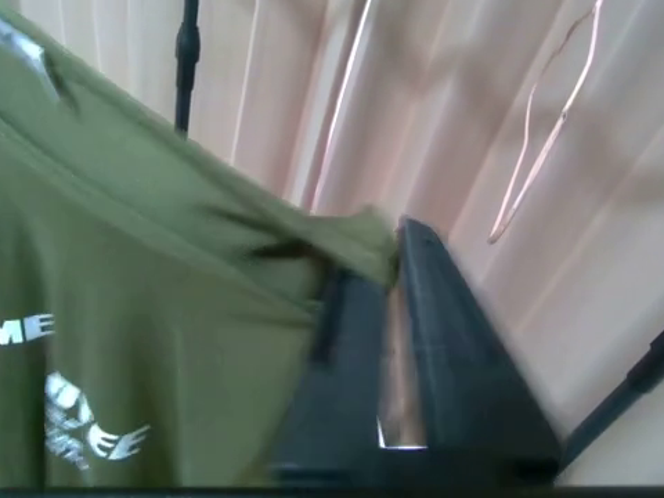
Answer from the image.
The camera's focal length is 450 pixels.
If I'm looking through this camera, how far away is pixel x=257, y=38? ~77.5cm
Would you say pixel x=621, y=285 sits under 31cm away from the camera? No
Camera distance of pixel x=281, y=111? ~82.3cm
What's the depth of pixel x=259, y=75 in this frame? ~81.0cm
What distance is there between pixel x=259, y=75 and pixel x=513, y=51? ~43.5cm
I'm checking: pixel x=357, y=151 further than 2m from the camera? No
